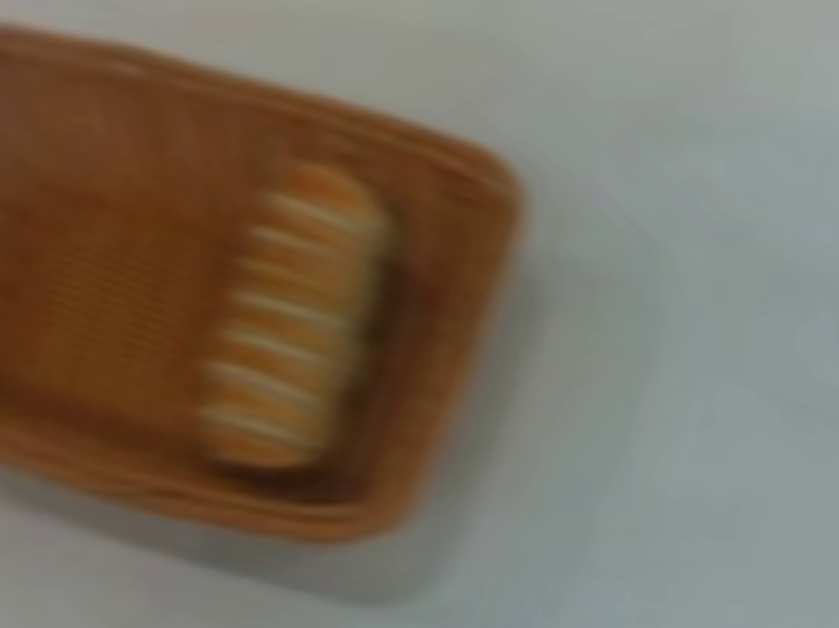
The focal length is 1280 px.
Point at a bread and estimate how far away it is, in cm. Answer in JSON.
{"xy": [294, 311], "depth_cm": 58.2}
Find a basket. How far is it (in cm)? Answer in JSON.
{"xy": [62, 248], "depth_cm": 66.5}
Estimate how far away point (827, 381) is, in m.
0.643
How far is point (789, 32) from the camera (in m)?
0.722
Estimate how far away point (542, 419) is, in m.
0.639
